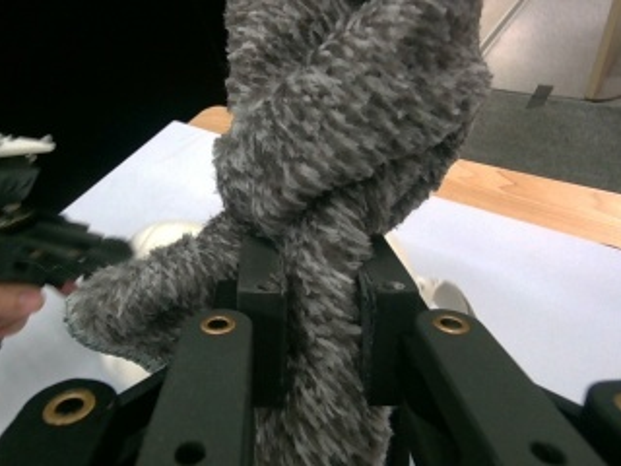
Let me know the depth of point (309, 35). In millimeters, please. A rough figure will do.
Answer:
79 millimetres
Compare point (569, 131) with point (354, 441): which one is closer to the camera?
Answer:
point (354, 441)
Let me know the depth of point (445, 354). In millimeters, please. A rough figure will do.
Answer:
66 millimetres
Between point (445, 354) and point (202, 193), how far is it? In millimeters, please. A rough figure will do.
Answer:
454 millimetres
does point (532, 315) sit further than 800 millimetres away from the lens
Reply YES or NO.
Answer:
NO
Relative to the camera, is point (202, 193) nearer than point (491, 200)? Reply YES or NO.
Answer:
NO
